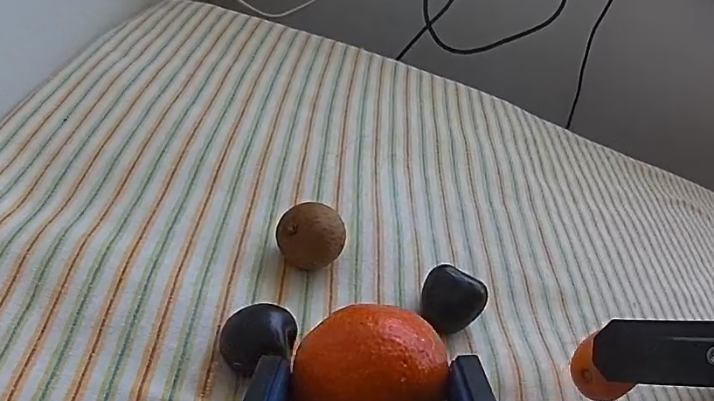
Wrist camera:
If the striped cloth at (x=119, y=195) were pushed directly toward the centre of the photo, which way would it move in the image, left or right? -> Right.
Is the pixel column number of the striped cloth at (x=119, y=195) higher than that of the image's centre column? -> No.
